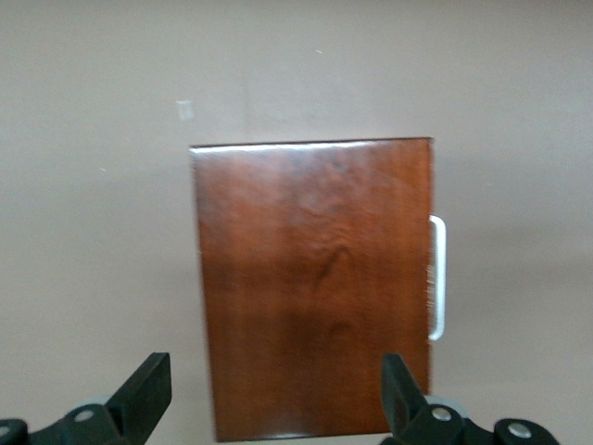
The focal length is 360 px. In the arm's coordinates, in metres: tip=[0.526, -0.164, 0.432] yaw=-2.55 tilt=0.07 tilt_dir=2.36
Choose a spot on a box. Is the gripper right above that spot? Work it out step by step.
Box: at (315, 286)
Going straight down, the gripper lands at: (287, 250)
Offset right in the image ≈ 0.030 m
Offset up in the image ≈ -0.041 m
Image right, in the arm's axes = (cos(yaw), sin(yaw)) = (cos(-2.55), sin(-2.55)) = (-0.830, -0.558)
Image up, in the arm's axes = (-sin(yaw), cos(yaw)) = (0.558, -0.830)
Move = offset right × image right + offset up × image up = 0.030 × (-0.830, -0.558) + (-0.041) × (0.558, -0.830) = (-0.048, 0.017) m
New position = tip + move = (0.526, -0.164) + (-0.048, 0.017) = (0.478, -0.147) m
Distance to move = √((-0.048)² + 0.017²) = 0.051 m
Lined up (within 0.02 m)? 0.051 ≥ 0.02, so no
